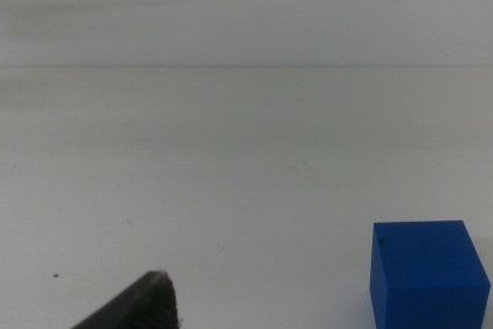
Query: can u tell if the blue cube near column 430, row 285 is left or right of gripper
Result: Going by the photo, right.
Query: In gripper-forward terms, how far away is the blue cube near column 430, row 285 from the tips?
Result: About 0.121 metres along the axis.
